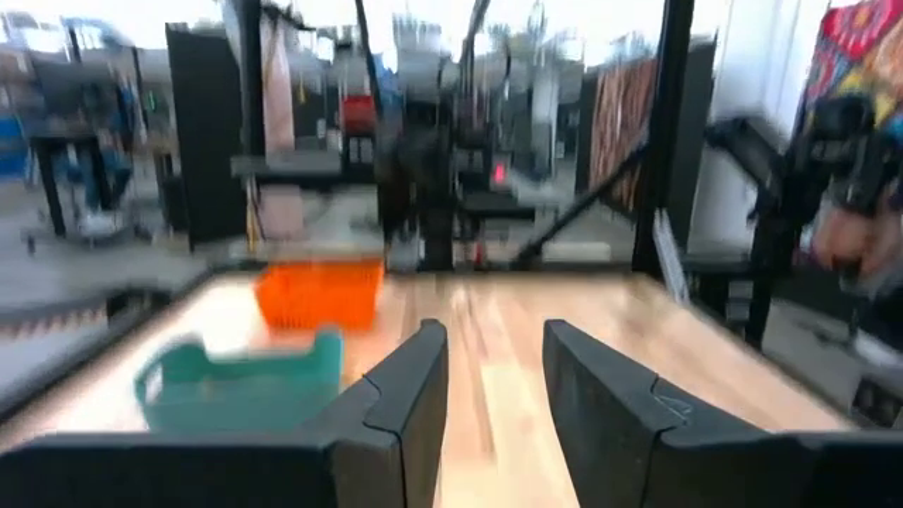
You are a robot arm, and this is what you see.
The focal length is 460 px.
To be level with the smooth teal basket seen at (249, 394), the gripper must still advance 181 mm.
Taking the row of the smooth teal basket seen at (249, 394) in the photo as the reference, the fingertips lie above it.
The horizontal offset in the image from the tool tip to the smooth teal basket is 161 mm left.
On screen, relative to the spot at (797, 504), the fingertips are higher.
